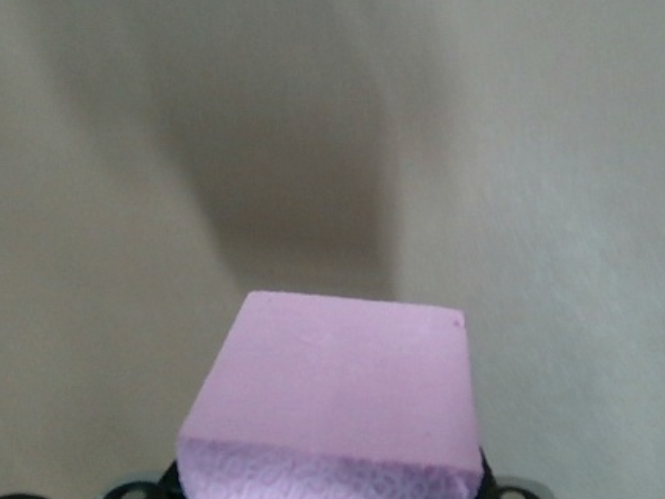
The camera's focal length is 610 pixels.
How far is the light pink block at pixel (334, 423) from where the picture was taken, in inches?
5.0 inches
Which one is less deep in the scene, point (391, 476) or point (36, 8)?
point (391, 476)
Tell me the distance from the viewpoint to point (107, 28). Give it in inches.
8.9 inches
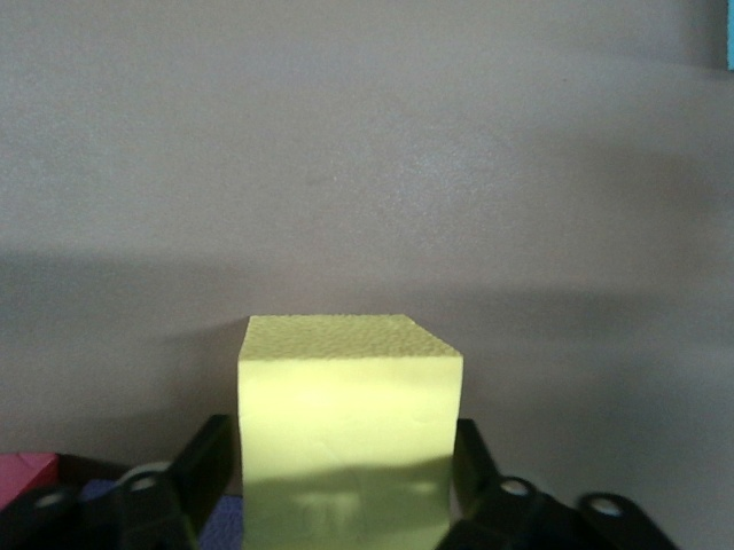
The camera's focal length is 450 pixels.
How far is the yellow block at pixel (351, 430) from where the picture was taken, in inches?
4.6 inches
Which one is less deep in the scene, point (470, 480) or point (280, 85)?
point (470, 480)
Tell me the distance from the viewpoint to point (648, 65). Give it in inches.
7.5 inches
